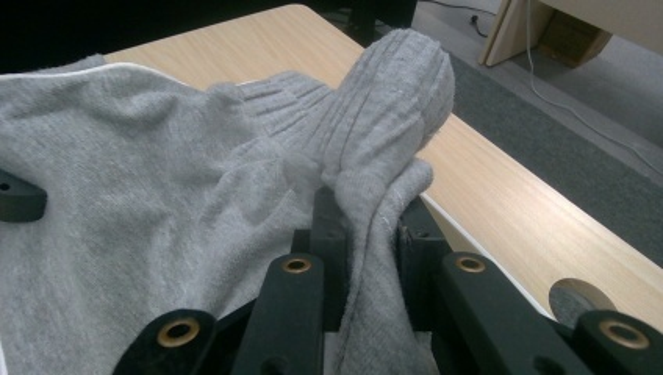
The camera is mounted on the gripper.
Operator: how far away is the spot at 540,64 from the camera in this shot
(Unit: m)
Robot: ~1.706 m
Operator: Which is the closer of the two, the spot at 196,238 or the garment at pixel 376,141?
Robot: the garment at pixel 376,141
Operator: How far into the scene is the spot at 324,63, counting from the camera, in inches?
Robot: ~17.6 in
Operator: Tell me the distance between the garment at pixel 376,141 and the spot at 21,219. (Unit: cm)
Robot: ~13.1 cm
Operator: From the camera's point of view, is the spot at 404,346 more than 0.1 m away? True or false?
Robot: false
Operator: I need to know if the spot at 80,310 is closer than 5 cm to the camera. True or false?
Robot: false
